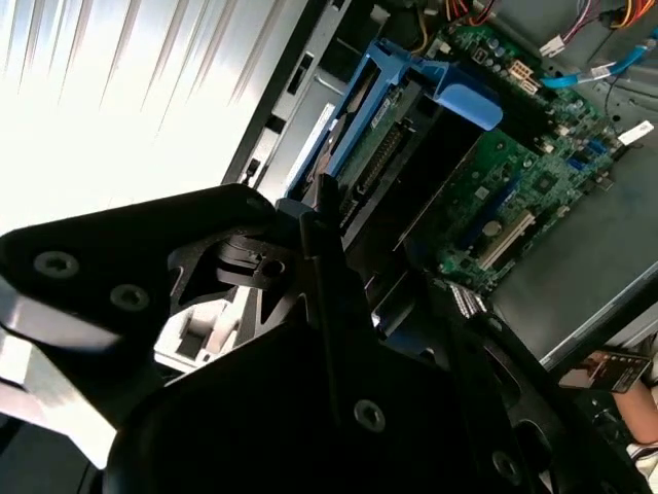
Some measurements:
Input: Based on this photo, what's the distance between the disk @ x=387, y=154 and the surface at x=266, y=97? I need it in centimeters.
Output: Approximately 15.7 centimeters.
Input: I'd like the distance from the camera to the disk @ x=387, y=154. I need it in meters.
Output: I'd estimate 0.130 meters.
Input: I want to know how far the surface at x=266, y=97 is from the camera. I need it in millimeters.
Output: Approximately 261 millimeters.
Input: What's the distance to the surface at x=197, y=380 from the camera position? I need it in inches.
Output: 2.6 inches or so.
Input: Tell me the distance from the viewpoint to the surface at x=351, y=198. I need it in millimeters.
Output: Around 138 millimeters.
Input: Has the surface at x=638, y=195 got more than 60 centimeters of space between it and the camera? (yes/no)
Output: No.
